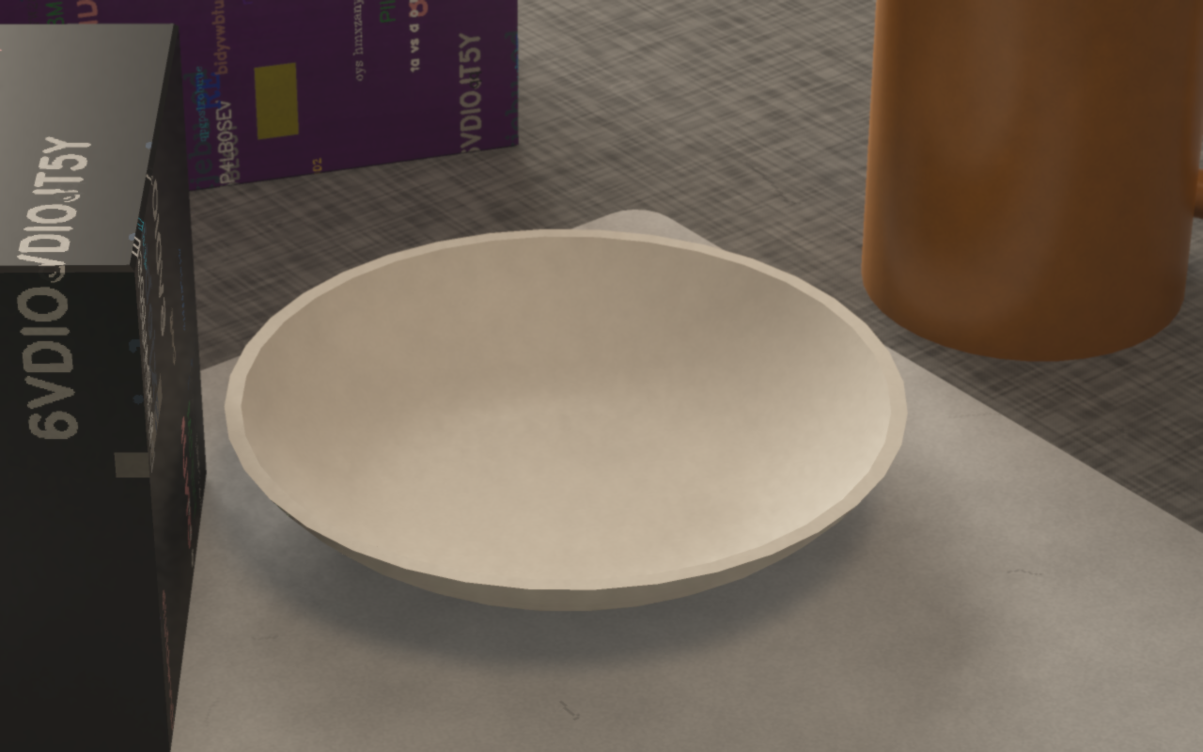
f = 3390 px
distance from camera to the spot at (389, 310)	65.7 centimetres
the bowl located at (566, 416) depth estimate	64.9 centimetres
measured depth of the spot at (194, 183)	73.2 centimetres
